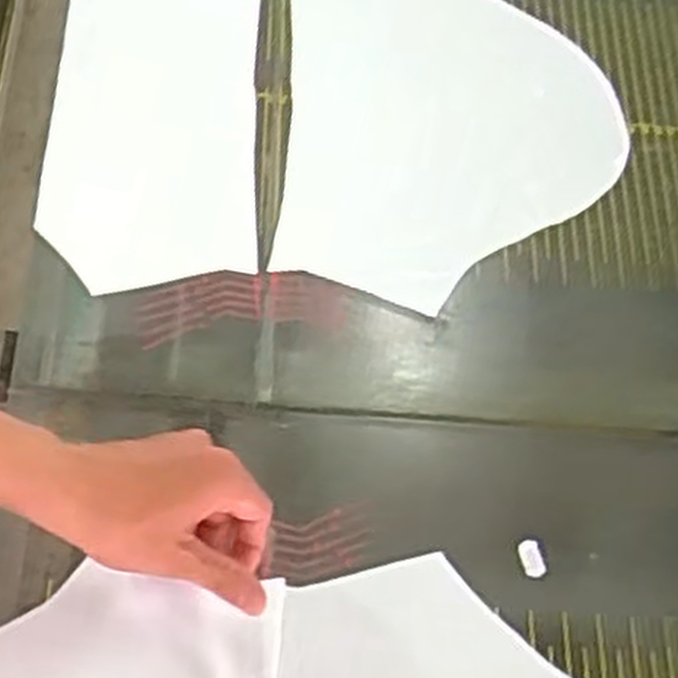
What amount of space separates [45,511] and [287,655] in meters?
0.16

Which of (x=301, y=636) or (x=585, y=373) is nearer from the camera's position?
(x=301, y=636)

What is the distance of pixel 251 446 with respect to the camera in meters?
0.63

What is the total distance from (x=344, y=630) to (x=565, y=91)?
1.358 ft

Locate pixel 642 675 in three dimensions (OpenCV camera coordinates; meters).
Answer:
(0.169, 0.190, 0.601)

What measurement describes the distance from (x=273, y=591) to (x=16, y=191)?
3.593 ft

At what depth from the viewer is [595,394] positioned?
26.27 inches

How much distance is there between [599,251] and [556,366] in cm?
9.1

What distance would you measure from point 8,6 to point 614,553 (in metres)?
0.57

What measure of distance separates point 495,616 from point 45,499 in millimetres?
264

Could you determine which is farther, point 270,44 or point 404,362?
point 270,44

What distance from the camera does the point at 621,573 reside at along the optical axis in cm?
62.0

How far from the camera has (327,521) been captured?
61.0cm

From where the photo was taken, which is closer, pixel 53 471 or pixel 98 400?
pixel 53 471

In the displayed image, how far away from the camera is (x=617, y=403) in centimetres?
66.6

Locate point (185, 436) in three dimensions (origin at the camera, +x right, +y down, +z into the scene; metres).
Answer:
(-0.083, 0.053, 0.552)

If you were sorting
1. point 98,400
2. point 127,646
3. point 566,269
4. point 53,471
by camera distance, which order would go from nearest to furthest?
1. point 53,471
2. point 127,646
3. point 98,400
4. point 566,269

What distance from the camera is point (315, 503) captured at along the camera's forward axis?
623 mm

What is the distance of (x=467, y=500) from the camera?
2.064 feet

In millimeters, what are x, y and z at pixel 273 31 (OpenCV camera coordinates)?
(-49, -227, 752)

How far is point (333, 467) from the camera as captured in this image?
628 millimetres

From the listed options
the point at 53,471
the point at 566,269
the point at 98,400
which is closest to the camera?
the point at 53,471

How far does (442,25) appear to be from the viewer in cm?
77.1
